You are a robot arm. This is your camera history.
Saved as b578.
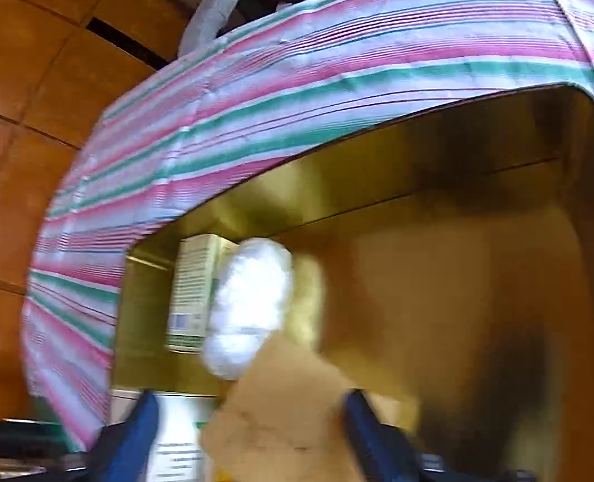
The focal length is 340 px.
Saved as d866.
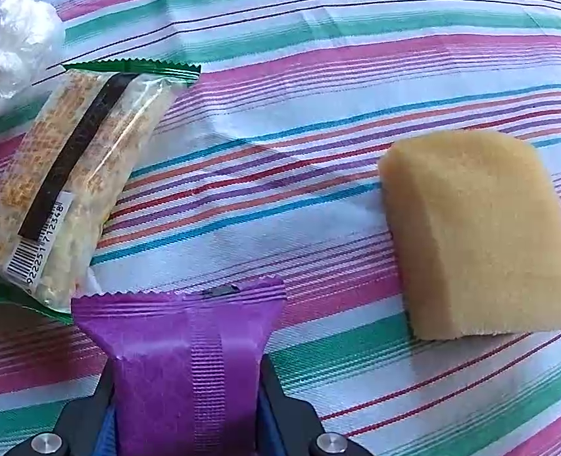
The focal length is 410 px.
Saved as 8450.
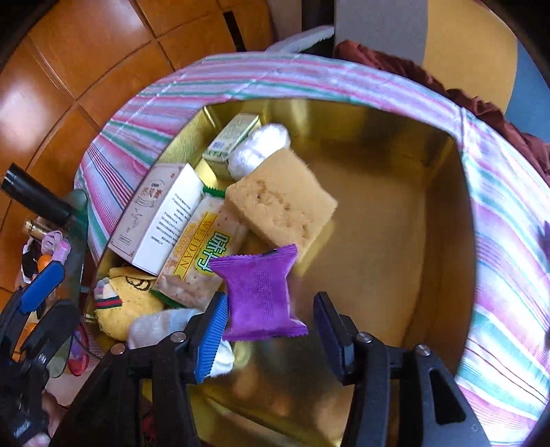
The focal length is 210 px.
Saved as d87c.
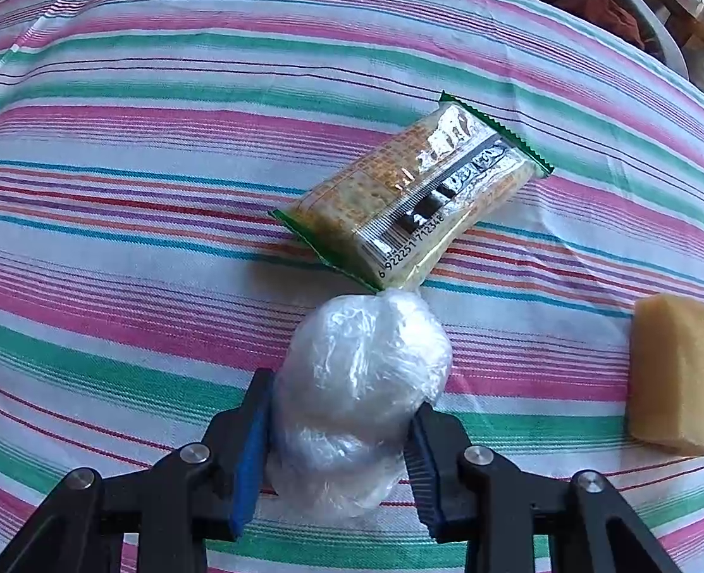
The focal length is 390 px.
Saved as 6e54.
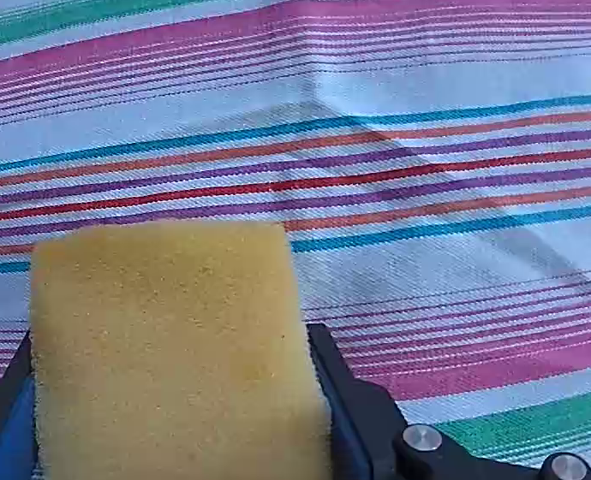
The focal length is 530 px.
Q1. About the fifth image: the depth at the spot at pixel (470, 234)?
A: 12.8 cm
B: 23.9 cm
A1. A: 12.8 cm

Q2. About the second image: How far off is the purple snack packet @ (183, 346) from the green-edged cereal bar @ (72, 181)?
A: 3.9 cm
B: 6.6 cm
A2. B: 6.6 cm

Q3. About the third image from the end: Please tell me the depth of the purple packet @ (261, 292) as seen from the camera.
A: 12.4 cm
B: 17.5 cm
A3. A: 12.4 cm

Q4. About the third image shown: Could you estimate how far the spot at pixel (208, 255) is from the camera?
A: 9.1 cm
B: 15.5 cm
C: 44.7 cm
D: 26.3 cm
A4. B: 15.5 cm

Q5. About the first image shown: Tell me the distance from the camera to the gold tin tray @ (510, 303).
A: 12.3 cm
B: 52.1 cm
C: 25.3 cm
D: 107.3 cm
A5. A: 12.3 cm

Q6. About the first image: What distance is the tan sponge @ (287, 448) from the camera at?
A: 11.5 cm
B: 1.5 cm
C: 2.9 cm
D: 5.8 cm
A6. A: 11.5 cm

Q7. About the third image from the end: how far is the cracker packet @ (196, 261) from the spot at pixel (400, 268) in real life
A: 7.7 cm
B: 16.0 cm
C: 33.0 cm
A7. B: 16.0 cm

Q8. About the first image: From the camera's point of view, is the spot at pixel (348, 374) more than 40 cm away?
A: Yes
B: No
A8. B: No

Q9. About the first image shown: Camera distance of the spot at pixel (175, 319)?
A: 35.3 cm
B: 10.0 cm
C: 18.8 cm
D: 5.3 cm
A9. C: 18.8 cm

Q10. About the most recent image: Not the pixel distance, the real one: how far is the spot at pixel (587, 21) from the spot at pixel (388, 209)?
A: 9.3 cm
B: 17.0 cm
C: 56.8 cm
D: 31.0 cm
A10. A: 9.3 cm

